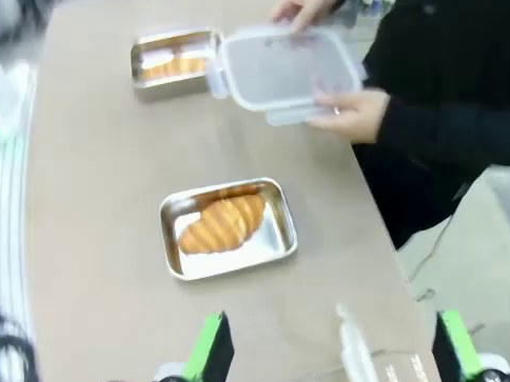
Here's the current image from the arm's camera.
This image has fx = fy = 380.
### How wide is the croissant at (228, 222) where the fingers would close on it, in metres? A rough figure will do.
I'd say 0.07 metres.

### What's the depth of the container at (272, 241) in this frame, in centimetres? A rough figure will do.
Estimated at 58 centimetres.

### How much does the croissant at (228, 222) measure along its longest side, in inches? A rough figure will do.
My estimate is 5 inches.

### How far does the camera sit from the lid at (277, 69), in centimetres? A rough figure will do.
It's roughly 51 centimetres from the lens.

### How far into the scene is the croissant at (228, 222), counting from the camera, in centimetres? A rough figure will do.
Approximately 54 centimetres.

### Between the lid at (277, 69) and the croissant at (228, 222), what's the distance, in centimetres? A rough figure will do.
Estimated: 23 centimetres.

